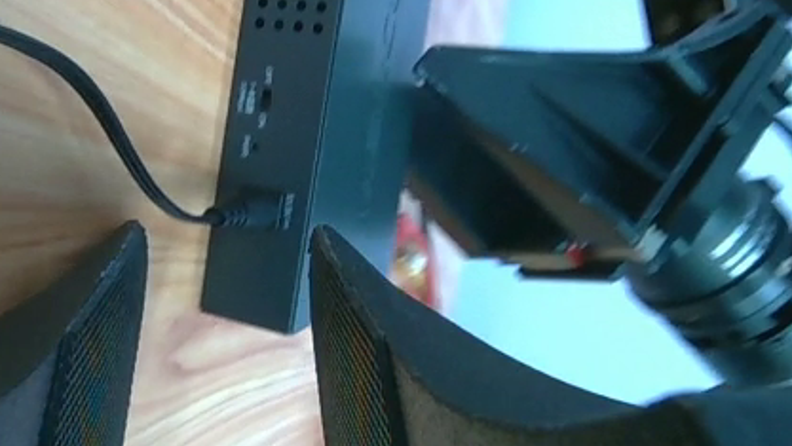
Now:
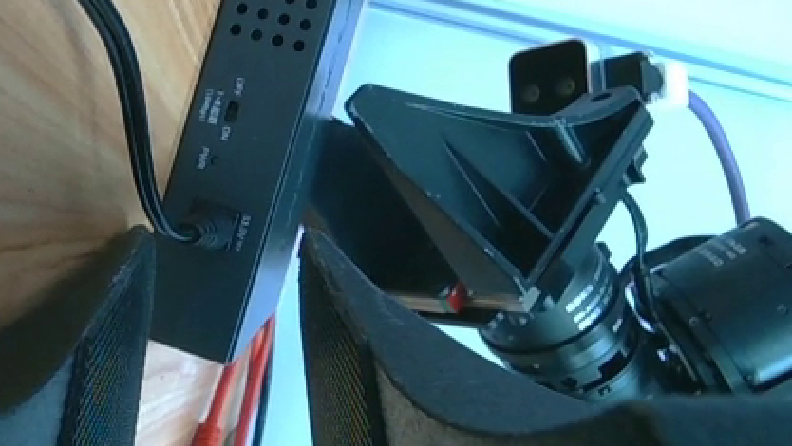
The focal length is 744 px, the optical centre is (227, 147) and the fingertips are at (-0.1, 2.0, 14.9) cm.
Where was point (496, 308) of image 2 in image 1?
[621, 259]
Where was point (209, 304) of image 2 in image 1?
[268, 280]
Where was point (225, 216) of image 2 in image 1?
[266, 198]
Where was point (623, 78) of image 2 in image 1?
out of view
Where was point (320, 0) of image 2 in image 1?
out of view
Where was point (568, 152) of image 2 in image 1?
[687, 83]
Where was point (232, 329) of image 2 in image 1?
[290, 304]
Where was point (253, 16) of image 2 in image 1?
[273, 7]
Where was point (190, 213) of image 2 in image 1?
[235, 198]
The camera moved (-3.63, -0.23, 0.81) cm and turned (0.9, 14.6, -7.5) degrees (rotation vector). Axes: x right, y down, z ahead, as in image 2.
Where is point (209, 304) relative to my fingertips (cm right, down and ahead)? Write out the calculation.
In image 1: (268, 280)
Lens distortion: small
With the camera's turn undone = (268, 280) rotated by (-0.9, -14.6, 7.5) degrees = (58, 287)
Shift in x = 58 - 209 = -151 px
Pixels from centre = 58 - 227 = -169 px
Depth = (focal length * move right - pixels from centre * move ahead) / shift = (744 * (-3.63) - (-169) * 0.81) / (-151) = (-2700.72 - (-136.89)) / (-151) = -2563.83 / (-151) = 17.0 cm
Right of the camera = (x - centre x) * depth / focal length = (209 - 227) * 17.0 / 744 = -0.4 cm
Down from the camera = (y - centre y) * depth / focal length = (304 - 147) * 17.0 / 744 = 3.6 cm
From the fingertips = (right, down, depth) - fingertips = (-0.4, 3.6, 17.0) - (-0.1, 2.0, 14.9) = (-0.3, 1.6, 2.1) cm
Between the fingers? no
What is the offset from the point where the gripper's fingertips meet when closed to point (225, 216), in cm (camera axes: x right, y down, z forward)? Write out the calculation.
In image 1: (266, 198)
Lens distortion: small
With the camera's turn undone = (266, 198) rotated by (-0.9, -14.6, 7.5) degrees = (67, 203)
Shift in x = 67 - 225 = -158 px
Pixels from centre = 67 - 227 = -160 px
Depth = (focal length * move right - pixels from centre * move ahead) / shift = (744 * (-3.63) - (-160) * 0.81) / (-158) = (-2700.72 - (-129.6)) / (-158) = -2571.12 / (-158) = 16.3 cm
Right of the camera = (x - centre x) * depth / focal length = (225 - 227) * 16.3 / 744 = 0.0 cm
Down from the camera = (y - centre y) * depth / focal length = (216 - 147) * 16.3 / 744 = 1.5 cm
From the fingertips = (right, down, depth) - fingertips = (0.0, 1.5, 16.3) - (-0.1, 2.0, 14.9) = (0.1, -0.5, 1.4) cm
Between the fingers? maybe
